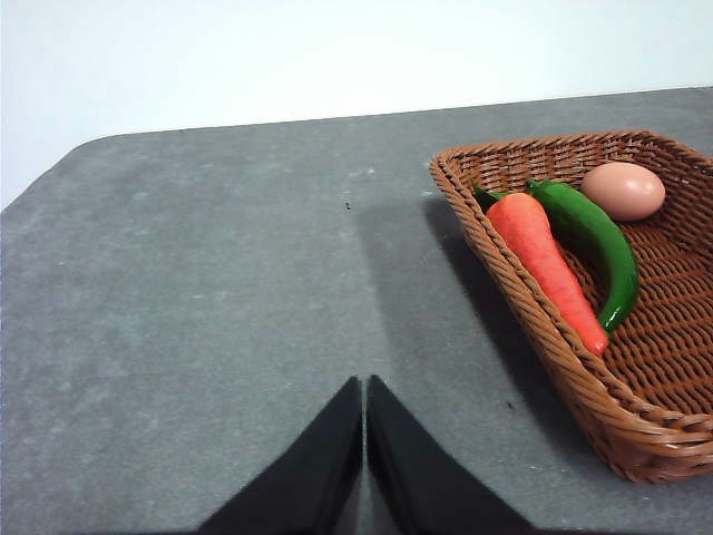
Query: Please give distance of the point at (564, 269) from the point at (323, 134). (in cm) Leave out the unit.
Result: 44.1
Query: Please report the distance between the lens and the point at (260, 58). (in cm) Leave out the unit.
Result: 67.1
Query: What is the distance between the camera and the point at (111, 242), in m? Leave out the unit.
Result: 0.448
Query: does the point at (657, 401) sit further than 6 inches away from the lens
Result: yep
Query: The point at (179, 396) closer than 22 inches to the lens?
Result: yep
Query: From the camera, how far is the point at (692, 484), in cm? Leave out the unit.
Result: 22.6
